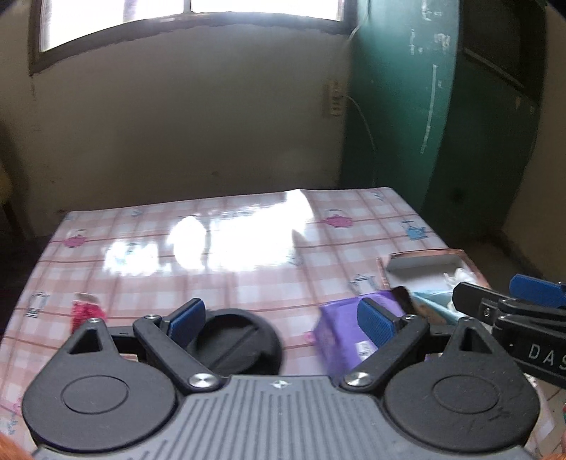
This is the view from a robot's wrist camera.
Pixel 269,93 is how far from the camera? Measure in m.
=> about 0.971 m
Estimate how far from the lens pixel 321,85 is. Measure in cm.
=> about 99.9 cm
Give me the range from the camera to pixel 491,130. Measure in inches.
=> about 25.6 in
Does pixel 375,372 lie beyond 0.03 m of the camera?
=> yes
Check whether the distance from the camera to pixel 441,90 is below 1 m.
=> yes
